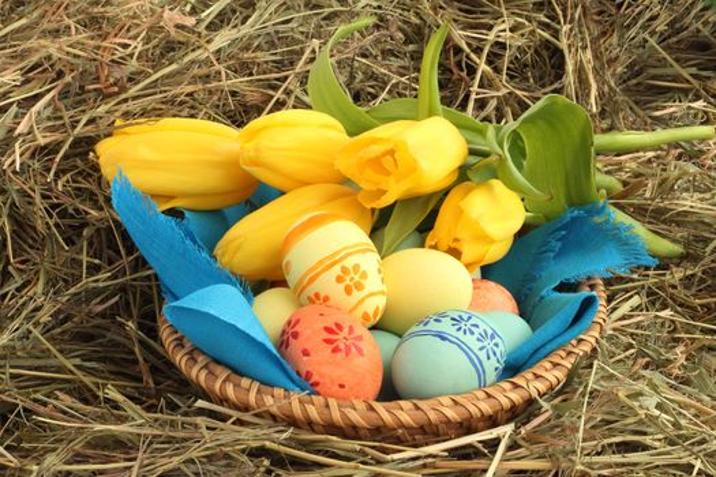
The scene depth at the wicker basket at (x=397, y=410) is 82.5 centimeters.
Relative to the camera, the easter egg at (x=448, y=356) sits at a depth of 85.8 centimeters.
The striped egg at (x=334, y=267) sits 89.5 centimeters from the camera.
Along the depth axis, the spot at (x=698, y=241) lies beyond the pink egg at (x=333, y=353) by 29.4 centimeters.
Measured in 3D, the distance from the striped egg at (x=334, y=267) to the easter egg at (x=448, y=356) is 7.9 centimeters.
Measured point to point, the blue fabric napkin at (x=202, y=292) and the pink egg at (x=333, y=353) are 7.0 centimeters apart.
